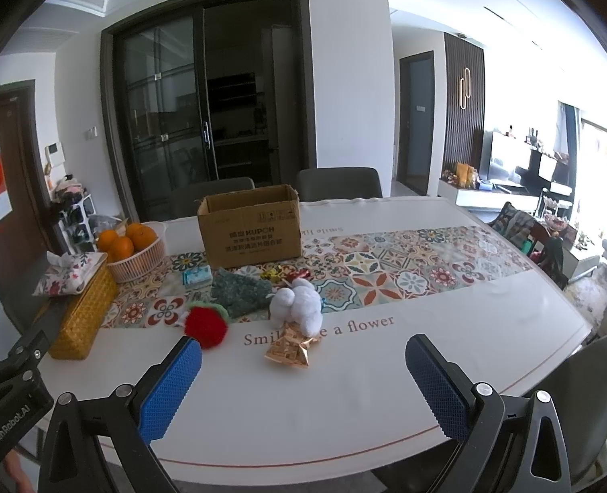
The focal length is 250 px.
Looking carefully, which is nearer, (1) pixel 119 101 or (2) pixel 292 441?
(2) pixel 292 441

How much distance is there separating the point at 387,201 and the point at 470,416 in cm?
97.1

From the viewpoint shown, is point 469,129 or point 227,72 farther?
point 469,129

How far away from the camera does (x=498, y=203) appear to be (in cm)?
241.0

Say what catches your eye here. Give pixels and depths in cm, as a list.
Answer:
- gold wrapper (289, 349): 35.1 cm
- patterned runner (400, 266): 56.6 cm
- white bunny plush (299, 306): 39.9 cm

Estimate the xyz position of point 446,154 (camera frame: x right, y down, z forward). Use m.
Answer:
(1.720, -1.143, 2.492)

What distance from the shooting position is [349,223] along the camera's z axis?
78.5 centimetres

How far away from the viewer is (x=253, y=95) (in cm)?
161.8

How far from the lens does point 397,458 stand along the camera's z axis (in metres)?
0.209

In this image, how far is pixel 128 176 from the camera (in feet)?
5.117

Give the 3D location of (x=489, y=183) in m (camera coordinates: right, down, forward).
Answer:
(2.377, -0.864, 2.438)

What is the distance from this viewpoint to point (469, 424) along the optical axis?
0.047 meters

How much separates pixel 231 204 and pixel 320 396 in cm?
52.6

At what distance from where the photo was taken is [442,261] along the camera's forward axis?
0.578 meters

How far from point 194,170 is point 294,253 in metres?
1.463

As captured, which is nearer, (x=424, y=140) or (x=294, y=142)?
(x=294, y=142)

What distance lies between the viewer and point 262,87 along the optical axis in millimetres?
1602

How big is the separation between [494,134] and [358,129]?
7.621 ft
